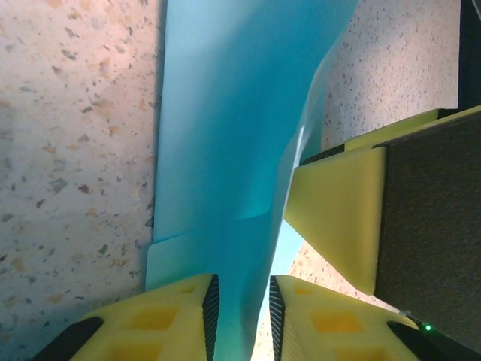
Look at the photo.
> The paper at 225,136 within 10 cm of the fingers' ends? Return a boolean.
True
